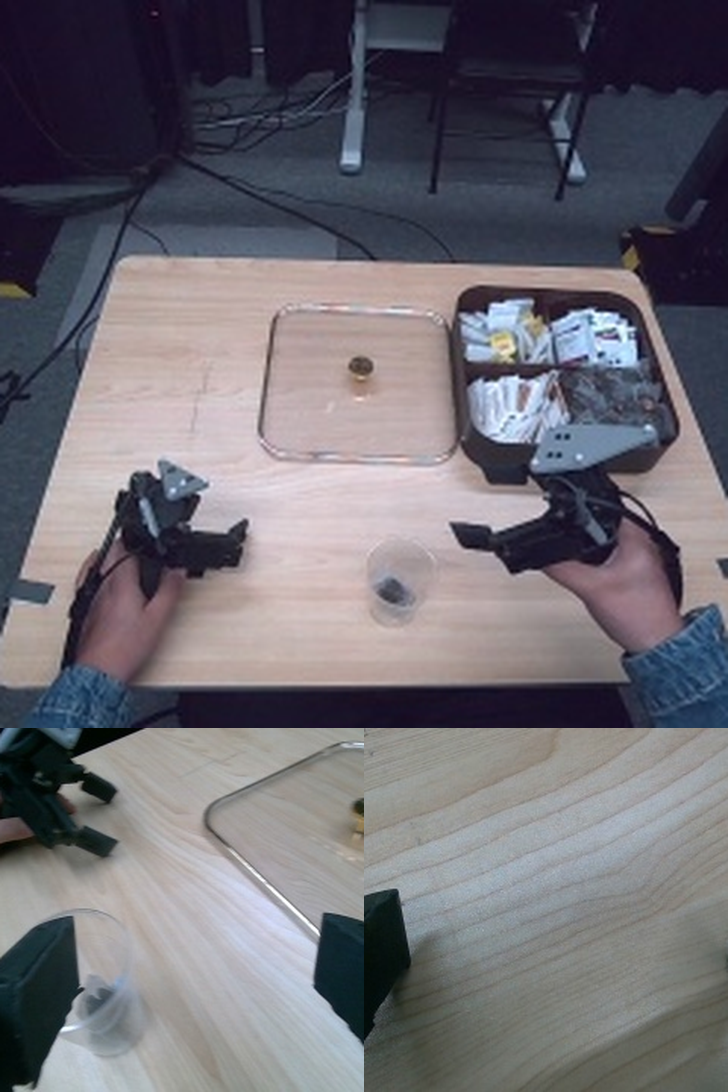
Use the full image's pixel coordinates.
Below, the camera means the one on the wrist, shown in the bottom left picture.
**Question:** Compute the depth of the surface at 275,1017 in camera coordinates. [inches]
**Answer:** 9.2

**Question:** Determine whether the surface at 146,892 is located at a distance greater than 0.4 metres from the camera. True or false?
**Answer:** False

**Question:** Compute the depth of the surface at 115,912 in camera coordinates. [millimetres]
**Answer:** 302

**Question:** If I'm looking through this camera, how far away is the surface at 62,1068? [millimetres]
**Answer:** 224

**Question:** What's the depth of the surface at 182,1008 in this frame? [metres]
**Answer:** 0.242

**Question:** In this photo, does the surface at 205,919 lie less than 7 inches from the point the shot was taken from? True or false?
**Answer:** False

